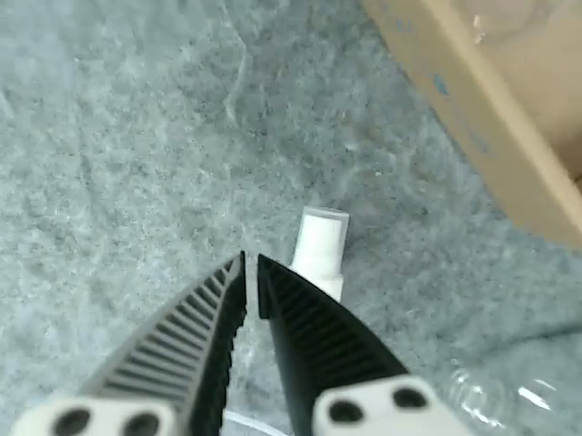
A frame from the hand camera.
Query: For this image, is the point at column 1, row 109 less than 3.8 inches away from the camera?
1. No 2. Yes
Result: 1
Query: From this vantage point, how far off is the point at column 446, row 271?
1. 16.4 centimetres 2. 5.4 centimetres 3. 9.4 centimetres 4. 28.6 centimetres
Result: 1
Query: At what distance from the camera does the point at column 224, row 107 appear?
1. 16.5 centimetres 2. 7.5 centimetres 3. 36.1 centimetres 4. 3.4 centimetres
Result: 1
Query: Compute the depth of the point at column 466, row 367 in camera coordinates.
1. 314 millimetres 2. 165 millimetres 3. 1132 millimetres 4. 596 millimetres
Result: 2
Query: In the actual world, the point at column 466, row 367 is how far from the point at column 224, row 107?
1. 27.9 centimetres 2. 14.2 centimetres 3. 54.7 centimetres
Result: 2
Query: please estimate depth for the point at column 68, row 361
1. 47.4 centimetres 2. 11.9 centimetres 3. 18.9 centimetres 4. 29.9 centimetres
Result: 3
